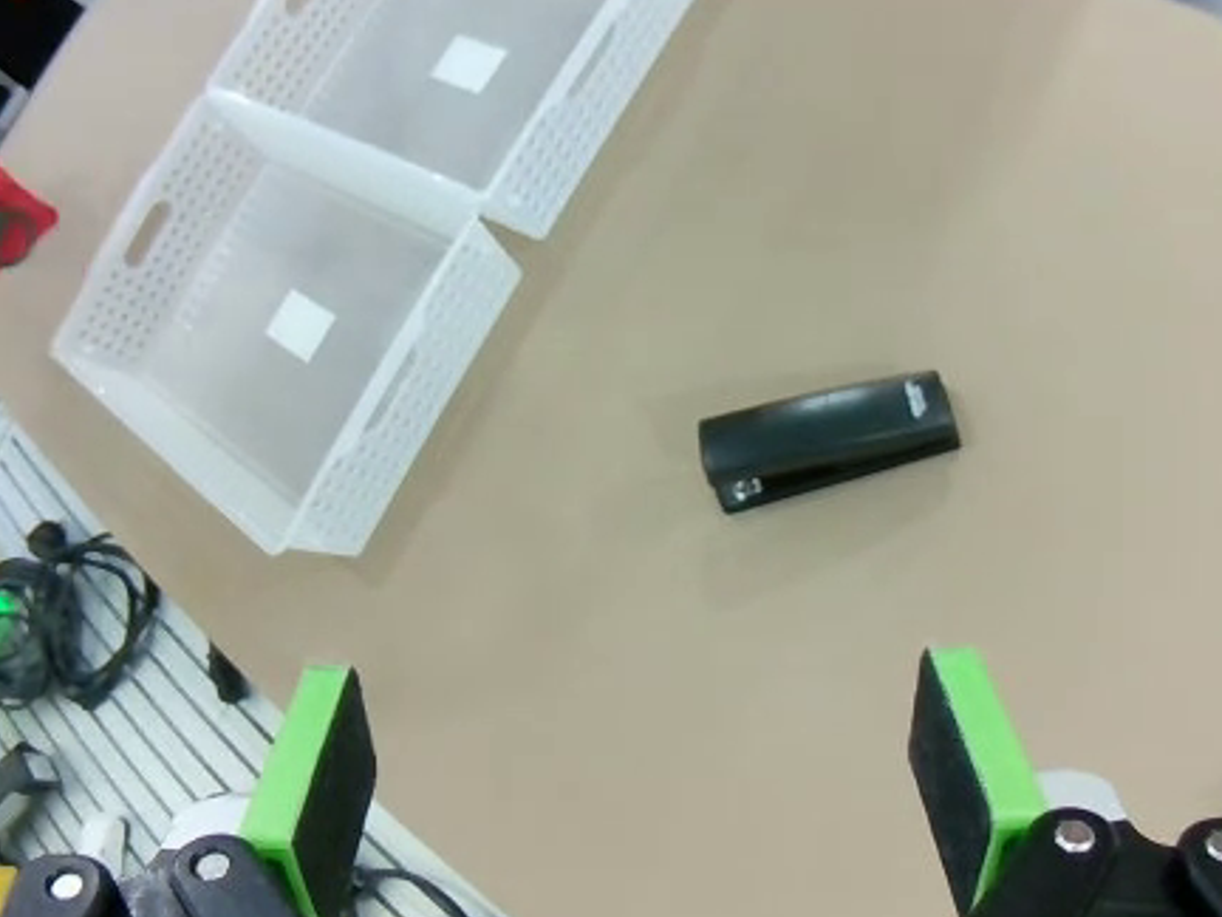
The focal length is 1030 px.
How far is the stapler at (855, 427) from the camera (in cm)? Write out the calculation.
True size ≈ 11.3 cm
Endpoints: (706, 470), (948, 401)
Size in the image = √((948 − 706)² + (470 − 401)²) = 252 px
Distance from the camera = focal length × true size ÷ size in the image = 1030 × 11.3 ÷ 252 = 46.2 cm
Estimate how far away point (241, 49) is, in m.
0.67
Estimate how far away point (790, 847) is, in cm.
43.5
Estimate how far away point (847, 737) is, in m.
0.44
